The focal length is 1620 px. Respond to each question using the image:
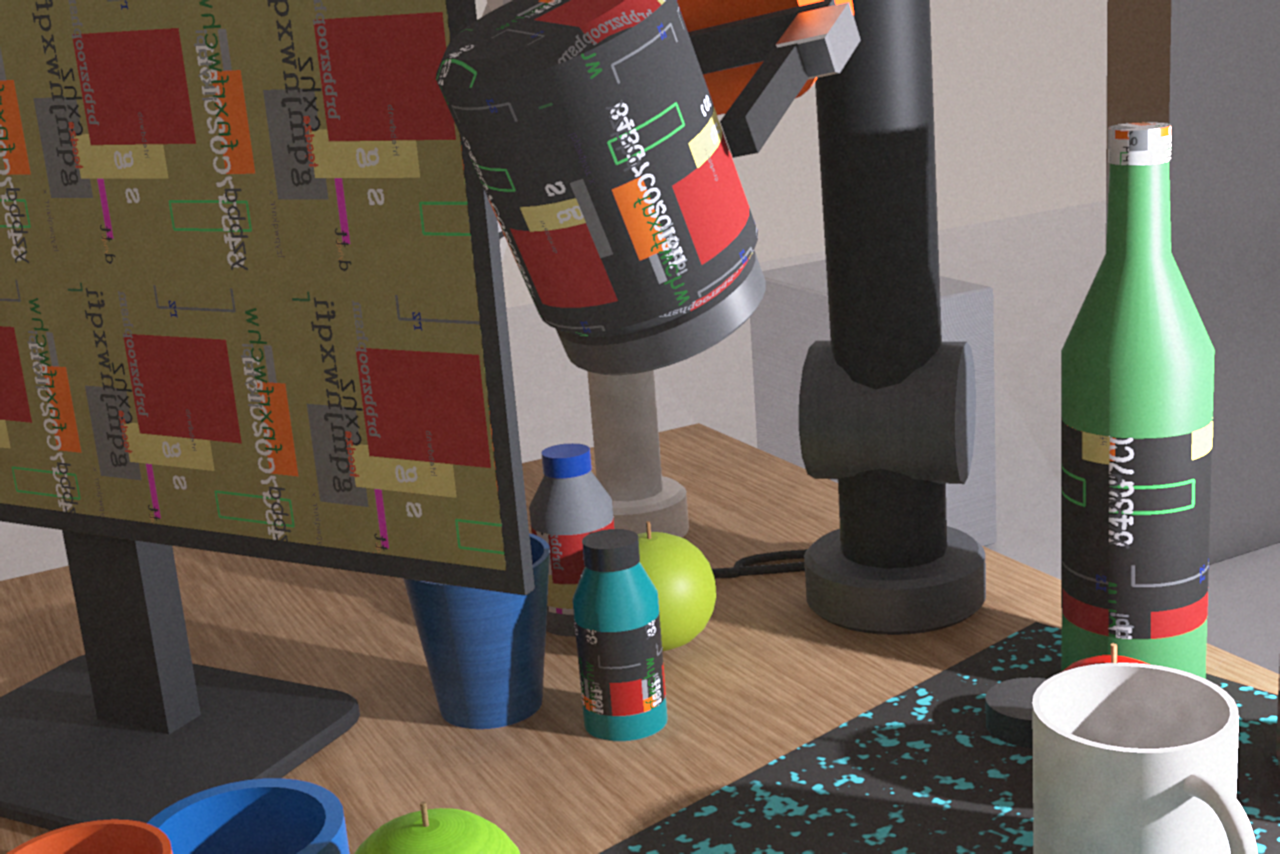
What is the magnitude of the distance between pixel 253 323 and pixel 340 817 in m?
0.232

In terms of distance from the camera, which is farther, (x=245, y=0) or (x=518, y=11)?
(x=245, y=0)

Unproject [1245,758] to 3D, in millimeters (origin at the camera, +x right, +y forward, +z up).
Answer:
(299, 798, -164)

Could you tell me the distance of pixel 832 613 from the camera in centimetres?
98.3

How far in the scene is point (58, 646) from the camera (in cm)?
105.0

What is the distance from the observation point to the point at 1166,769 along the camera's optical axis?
64.4 centimetres

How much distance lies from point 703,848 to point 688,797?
49mm

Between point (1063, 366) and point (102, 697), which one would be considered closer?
point (1063, 366)

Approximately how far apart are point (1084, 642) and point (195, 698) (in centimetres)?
49.0

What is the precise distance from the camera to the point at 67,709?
0.933 meters

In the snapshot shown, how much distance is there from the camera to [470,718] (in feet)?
2.919

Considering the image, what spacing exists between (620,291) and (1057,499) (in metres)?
2.954

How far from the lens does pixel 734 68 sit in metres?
0.604

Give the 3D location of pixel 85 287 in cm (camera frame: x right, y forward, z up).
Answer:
(-27.7, 80.8, 7.0)

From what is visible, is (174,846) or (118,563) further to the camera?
(118,563)

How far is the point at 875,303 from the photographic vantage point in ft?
3.041

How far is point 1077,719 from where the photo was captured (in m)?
0.722

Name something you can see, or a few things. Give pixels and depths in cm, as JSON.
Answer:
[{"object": "jar", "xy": [607, 176], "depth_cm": 48.5}]
